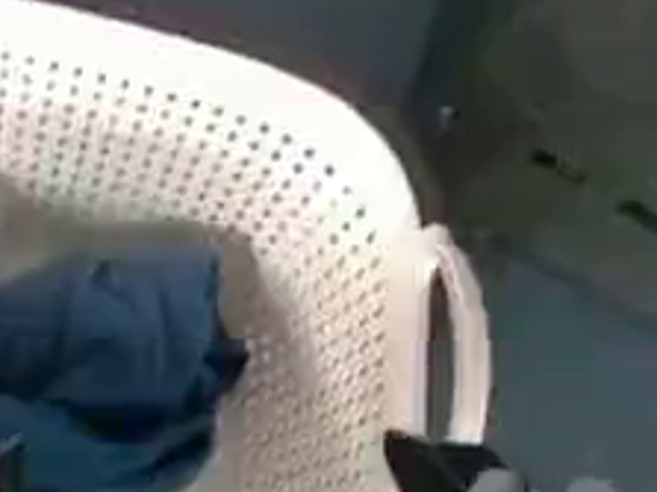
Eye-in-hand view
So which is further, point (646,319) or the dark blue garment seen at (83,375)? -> point (646,319)
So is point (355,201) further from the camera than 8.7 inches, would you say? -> Yes
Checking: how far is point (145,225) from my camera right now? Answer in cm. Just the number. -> 61.3
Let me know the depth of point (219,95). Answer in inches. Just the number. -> 20.7
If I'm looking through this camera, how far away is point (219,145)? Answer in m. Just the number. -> 0.556
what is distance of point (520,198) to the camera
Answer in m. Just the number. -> 0.824
